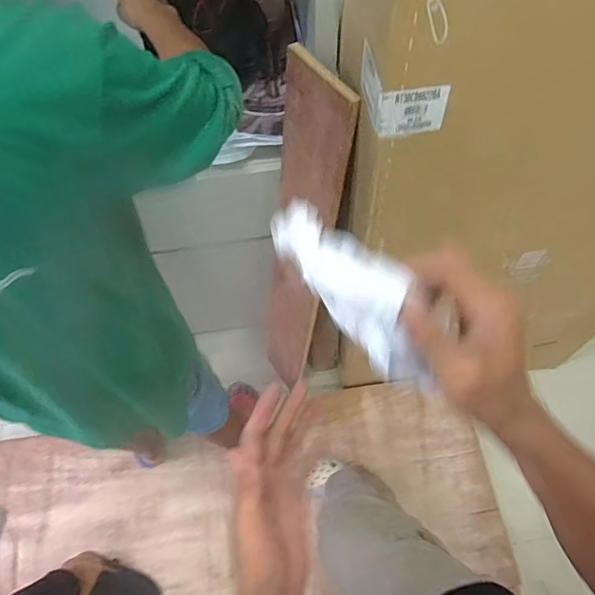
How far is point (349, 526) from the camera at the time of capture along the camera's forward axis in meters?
0.821

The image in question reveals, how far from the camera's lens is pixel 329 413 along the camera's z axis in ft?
5.151

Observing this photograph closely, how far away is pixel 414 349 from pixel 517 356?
0.222 ft

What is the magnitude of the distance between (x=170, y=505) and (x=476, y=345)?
1.374 m

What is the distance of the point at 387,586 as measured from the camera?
72.5cm

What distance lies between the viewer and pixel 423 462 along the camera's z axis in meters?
1.514

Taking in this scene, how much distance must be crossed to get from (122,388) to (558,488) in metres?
0.519

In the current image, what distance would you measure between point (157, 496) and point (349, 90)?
127.0 cm

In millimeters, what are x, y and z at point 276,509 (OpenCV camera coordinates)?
(-19, 196, 455)

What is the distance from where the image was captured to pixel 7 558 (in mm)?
1406

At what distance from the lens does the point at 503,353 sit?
32.4 centimetres

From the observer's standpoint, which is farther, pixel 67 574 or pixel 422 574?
pixel 67 574

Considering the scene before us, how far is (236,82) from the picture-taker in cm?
61.1

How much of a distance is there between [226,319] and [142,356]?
1.053 meters

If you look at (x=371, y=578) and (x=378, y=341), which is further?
(x=371, y=578)

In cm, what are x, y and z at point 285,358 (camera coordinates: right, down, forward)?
(-4.0, 20.2, 163.1)

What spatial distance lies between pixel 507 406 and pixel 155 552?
136.5 cm

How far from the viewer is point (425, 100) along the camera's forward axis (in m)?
0.613

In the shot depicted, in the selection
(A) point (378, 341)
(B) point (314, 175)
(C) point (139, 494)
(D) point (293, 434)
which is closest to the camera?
(A) point (378, 341)

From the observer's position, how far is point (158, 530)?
56.42 inches

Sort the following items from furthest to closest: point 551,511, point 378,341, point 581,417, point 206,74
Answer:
point 581,417, point 206,74, point 551,511, point 378,341

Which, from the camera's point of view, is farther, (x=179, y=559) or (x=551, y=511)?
(x=179, y=559)

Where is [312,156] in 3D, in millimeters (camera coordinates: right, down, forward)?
(27, -251, 872)
